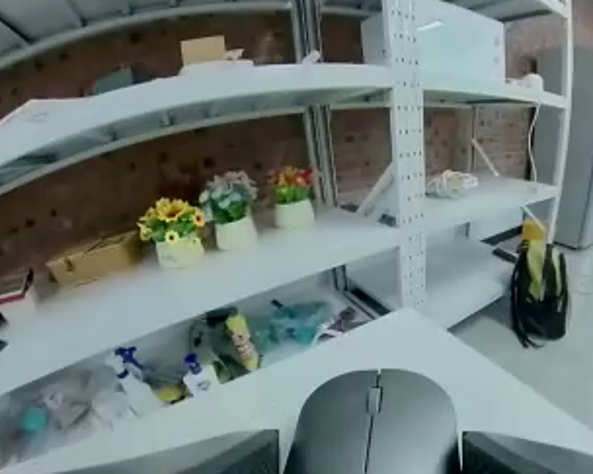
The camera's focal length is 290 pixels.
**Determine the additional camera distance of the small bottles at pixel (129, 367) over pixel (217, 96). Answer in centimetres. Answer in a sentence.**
The small bottles at pixel (129, 367) is farther from the camera than pixel (217, 96) by 20.2 centimetres.

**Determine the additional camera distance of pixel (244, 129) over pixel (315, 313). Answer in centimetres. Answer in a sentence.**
Pixel (244, 129) is farther from the camera than pixel (315, 313) by 16.9 centimetres.

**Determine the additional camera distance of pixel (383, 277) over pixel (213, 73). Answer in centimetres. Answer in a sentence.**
Pixel (383, 277) is farther from the camera than pixel (213, 73) by 85.2 centimetres.

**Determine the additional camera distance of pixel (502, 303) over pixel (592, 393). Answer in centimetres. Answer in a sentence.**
Pixel (502, 303) is farther from the camera than pixel (592, 393) by 62.5 centimetres.

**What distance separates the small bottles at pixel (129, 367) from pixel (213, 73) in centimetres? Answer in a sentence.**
The real-world distance between the small bottles at pixel (129, 367) and pixel (213, 73) is approximately 78.5 centimetres.

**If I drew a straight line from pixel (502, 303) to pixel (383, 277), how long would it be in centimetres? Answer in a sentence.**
A straight line from pixel (502, 303) to pixel (383, 277) would be 67.4 centimetres long.

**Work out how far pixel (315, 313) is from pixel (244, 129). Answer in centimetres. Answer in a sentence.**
Measured point to point, pixel (315, 313) and pixel (244, 129) are 80.4 centimetres apart.

